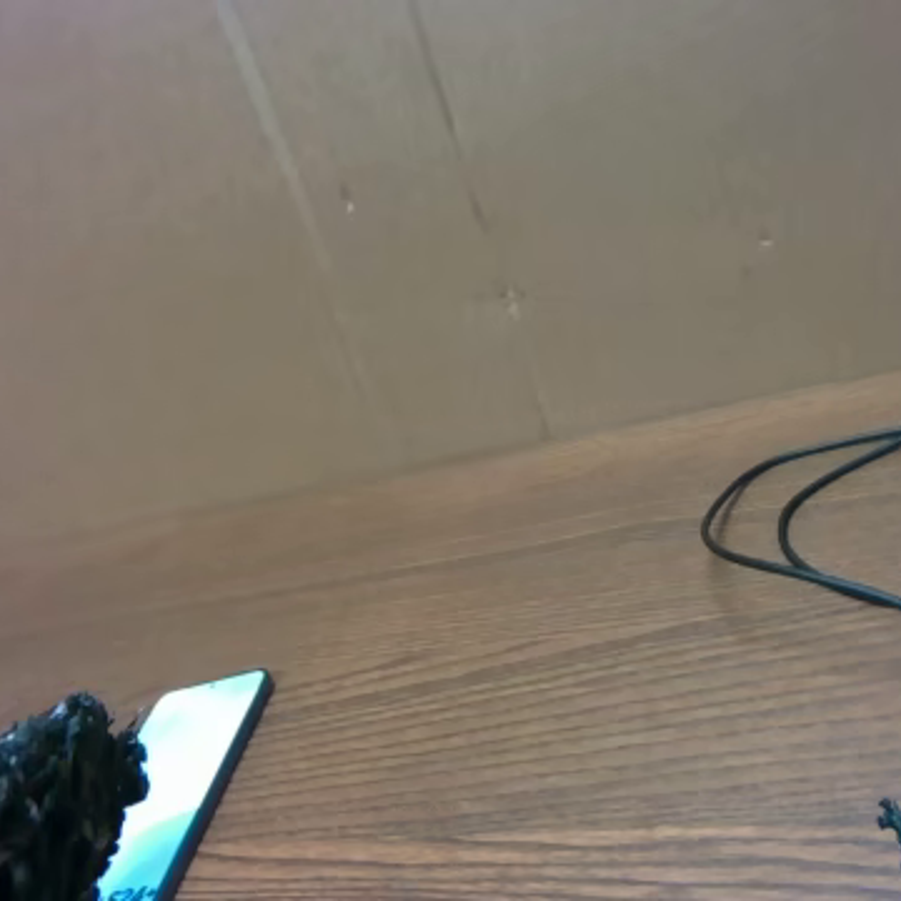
<question>In a selfie-style mirrored version of this photo, is the phone at (201,722) on the right side? Return JSON.</question>
<answer>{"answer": "yes"}</answer>
<question>Taking max over x of the image's centre point and the phone at (201,722), which would be picked, the centre or the object? Return JSON.</question>
<answer>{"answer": "the centre"}</answer>
